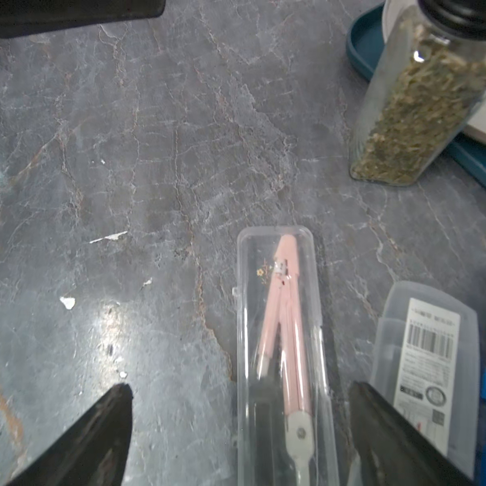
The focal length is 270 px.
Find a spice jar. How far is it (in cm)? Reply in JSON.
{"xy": [450, 49], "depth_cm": 10.5}
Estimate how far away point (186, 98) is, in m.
0.22
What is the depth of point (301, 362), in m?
0.14
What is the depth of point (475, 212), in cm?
17.4
